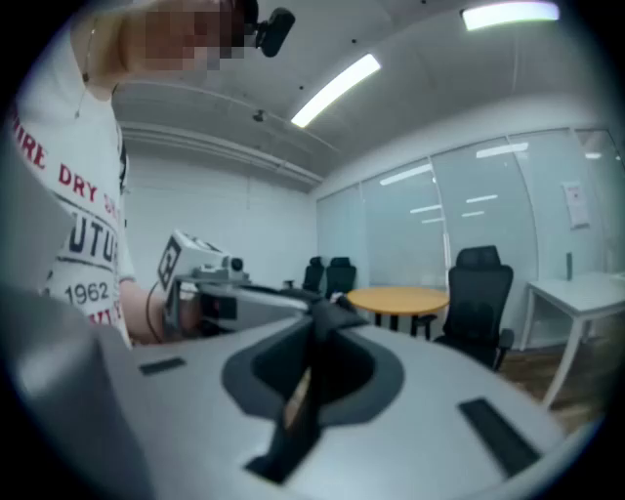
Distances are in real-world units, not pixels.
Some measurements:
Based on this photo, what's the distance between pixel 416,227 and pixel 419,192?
Around 1.4 feet

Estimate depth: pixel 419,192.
Around 4.9 feet

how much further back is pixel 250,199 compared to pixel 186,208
Around 1.9 feet

